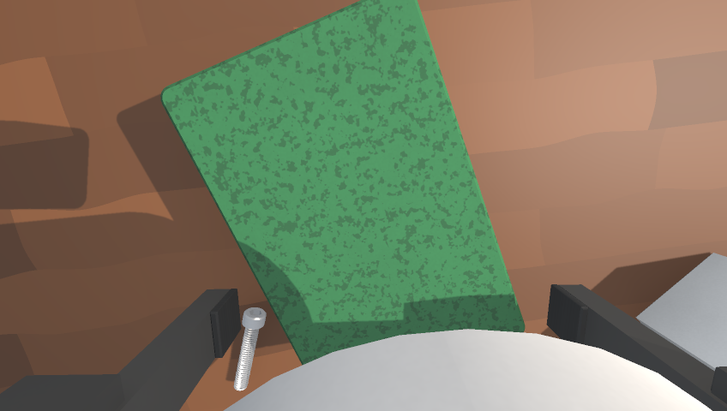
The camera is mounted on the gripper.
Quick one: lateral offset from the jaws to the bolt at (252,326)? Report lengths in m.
0.057 meters left, more or less.
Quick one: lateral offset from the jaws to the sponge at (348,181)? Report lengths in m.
0.015 meters left, more or less.
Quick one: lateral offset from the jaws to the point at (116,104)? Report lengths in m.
0.104 meters left, more or less.
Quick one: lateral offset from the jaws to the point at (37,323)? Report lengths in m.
0.152 meters left, more or less.
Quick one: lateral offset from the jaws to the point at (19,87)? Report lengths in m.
0.137 meters left, more or less.
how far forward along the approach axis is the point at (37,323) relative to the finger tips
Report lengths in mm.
That'd be 23 millimeters.
